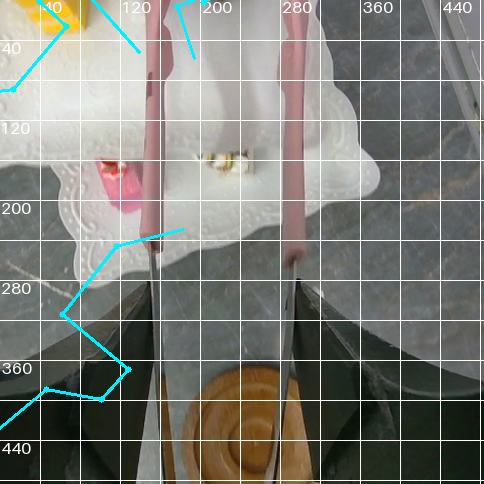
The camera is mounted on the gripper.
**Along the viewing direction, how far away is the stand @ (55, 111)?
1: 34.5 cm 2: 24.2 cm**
2

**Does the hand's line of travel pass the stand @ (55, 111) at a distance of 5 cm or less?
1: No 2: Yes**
1

